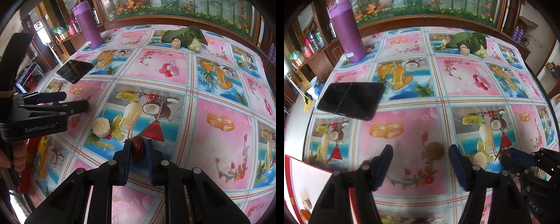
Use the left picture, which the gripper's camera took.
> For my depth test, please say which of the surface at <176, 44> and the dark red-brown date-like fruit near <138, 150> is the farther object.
the surface at <176, 44>
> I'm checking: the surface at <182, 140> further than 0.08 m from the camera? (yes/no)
yes
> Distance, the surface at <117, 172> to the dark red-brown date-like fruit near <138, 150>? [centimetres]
approx. 4.7 cm
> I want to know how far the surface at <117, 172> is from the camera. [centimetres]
approx. 7.2 cm
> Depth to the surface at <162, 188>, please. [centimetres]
approx. 10.0 cm
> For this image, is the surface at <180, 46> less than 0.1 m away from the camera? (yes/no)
no
